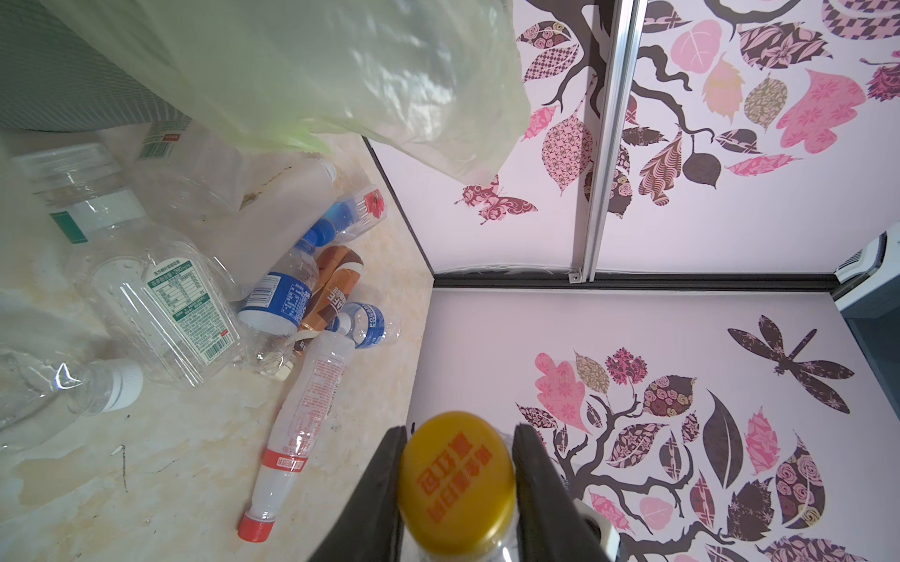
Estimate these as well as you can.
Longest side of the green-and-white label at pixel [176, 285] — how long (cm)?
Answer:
7.5 centimeters.
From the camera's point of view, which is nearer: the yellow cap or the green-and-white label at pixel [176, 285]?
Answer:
The yellow cap.
